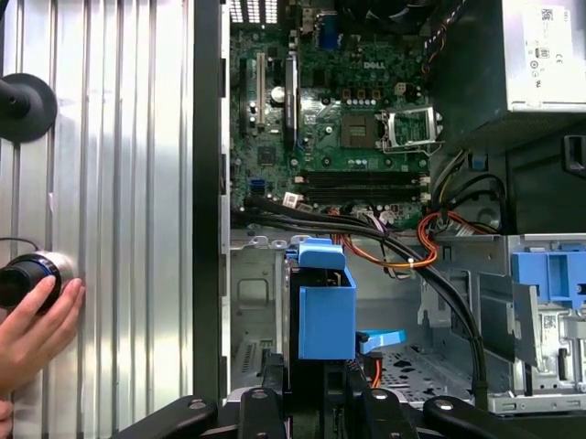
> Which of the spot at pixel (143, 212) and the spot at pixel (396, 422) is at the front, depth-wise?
spot at pixel (396, 422)
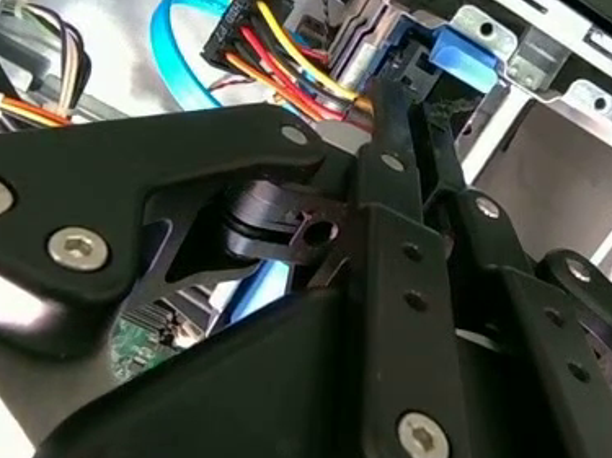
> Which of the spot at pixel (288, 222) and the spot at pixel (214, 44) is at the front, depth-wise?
spot at pixel (288, 222)
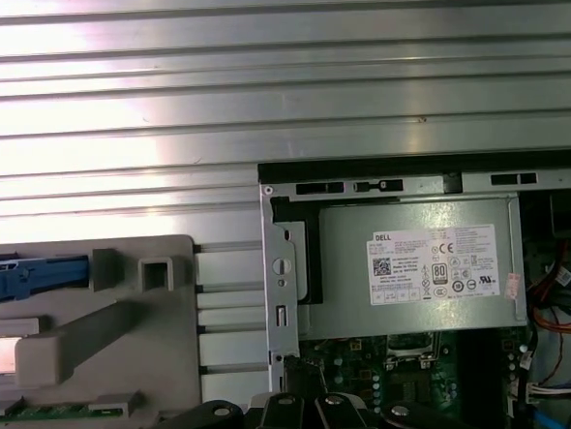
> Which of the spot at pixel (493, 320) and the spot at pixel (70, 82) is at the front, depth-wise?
spot at pixel (493, 320)
